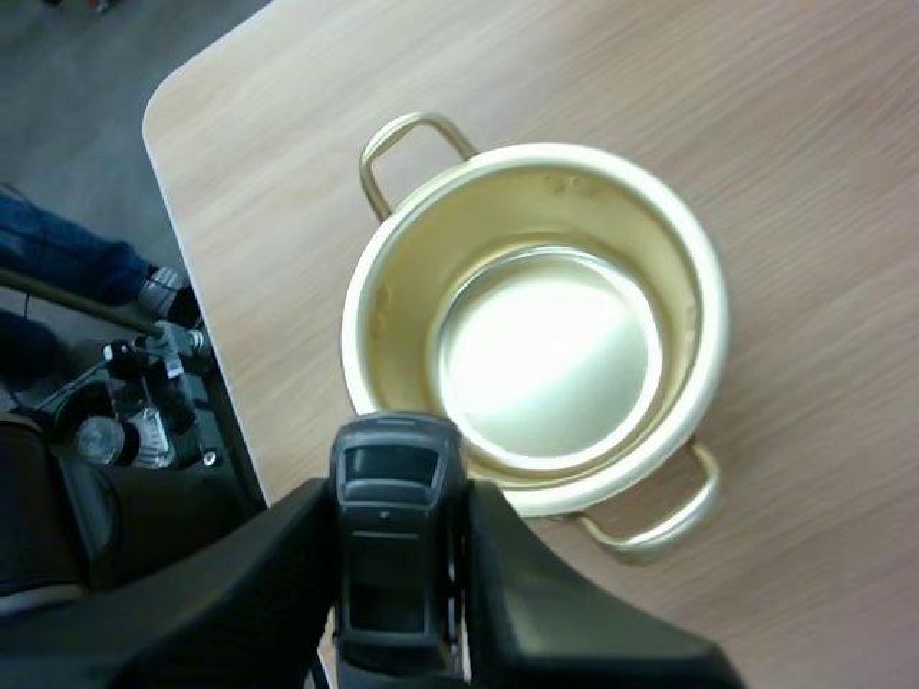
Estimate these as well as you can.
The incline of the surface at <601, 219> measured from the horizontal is 78 deg.
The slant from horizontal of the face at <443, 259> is 77 deg.
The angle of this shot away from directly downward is 23 deg.
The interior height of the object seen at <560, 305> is 6.5 cm.
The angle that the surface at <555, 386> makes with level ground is 3 deg.
